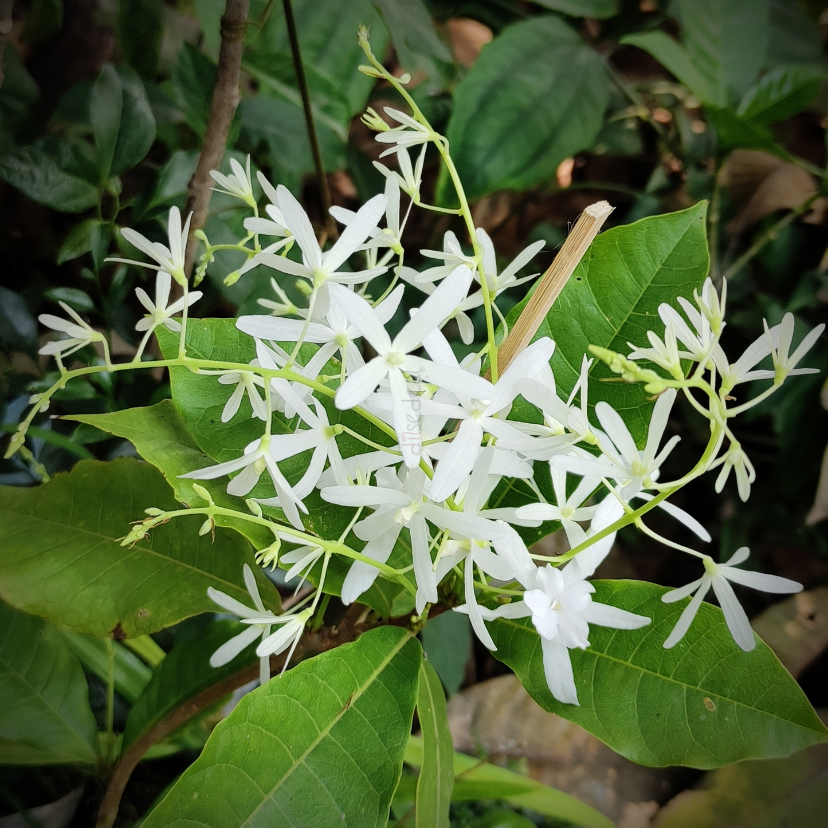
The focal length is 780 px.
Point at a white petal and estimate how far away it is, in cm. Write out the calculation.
Position in the image: (733, 614)
Edge pixels: (716, 575), (750, 650)
Apparent size = √((750 - 716)² + (650 - 575)²) = 82 px
Real size ≈ 2.7 cm
Distance = focal length × real size / apparent size = 780 × 2.7 / 82 = 25.7 cm
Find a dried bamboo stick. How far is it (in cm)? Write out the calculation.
Position in the image: (553, 282)
Edge pixels: (499, 370), (605, 201)
Apparent size = √((605 - 499)² + (370 - 201)²) = 199 px
Real size ≈ 7.0 cm
Distance = focal length × real size / apparent size = 780 × 7.0 / 199 = 27.4 cm
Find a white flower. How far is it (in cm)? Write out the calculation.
Position in the image: (405, 362)
Edge pixels: (407, 464), (458, 267)
Apparent size = √((458 - 407)² + (464 - 267)²) = 203 px
Real size ≈ 6.1 cm
Distance = focal length × real size / apparent size = 780 × 6.1 / 203 = 23.4 cm
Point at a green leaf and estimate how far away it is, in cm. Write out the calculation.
Position in the image: (623, 303)
Edge pixels: (527, 417), (701, 202)
Apparent size = √((701 - 527)² + (417 - 202)²) = 277 px
Real size ≈ 11.8 cm
Distance = focal length × real size / apparent size = 780 × 11.8 / 277 = 33.2 cm
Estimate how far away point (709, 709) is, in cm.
29.4
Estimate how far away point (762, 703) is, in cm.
28.9
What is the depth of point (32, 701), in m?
0.369
